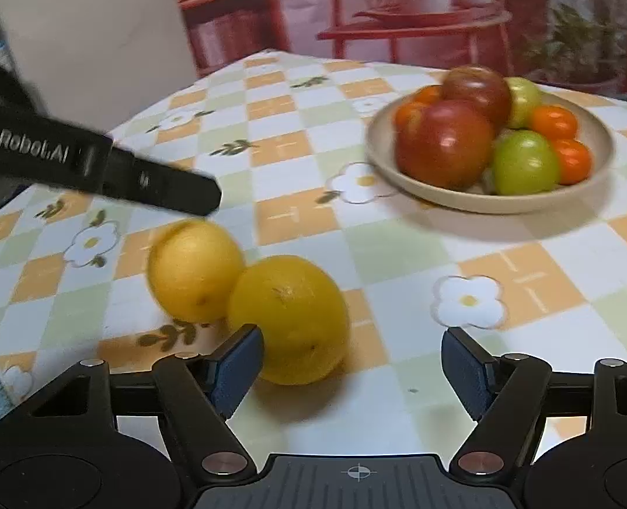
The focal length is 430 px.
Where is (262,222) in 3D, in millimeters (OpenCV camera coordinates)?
(-36, -23, 310)

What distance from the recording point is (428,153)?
258mm

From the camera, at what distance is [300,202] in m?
0.321

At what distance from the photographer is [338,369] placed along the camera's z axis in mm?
207

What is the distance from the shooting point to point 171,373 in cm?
9.0

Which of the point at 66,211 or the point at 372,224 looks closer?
the point at 372,224

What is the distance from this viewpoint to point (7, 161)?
98 mm

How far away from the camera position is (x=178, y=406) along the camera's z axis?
0.077 m

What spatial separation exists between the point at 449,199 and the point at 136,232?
0.239 metres

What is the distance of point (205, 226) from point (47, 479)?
0.608 ft

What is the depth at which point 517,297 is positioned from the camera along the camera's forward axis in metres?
0.216

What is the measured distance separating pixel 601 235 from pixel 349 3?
2.624ft

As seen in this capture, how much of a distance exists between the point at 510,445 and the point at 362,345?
156 millimetres

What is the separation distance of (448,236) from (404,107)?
0.434 feet

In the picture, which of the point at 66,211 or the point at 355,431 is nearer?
the point at 355,431

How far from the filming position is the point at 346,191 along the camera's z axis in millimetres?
321

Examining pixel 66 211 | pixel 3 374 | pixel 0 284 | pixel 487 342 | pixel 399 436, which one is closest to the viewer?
pixel 399 436

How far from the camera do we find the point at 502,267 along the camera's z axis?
23.4 cm

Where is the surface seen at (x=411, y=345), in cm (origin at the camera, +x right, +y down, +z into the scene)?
(4.8, 4.5, 20.9)

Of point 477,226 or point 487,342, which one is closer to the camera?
point 487,342

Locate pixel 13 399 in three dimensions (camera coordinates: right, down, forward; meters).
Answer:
(-0.194, 0.094, 0.221)

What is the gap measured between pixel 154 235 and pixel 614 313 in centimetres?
31.5

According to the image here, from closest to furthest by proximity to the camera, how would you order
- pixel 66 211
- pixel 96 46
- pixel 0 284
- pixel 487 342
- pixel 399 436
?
pixel 399 436, pixel 487 342, pixel 0 284, pixel 66 211, pixel 96 46
